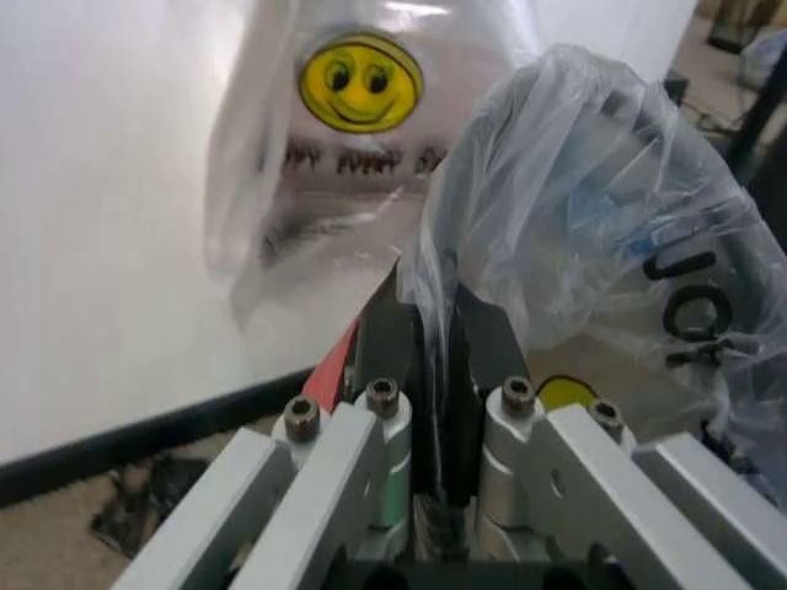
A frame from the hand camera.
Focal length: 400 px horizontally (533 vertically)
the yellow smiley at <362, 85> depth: 0.367 metres
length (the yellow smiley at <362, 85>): 0.112 metres
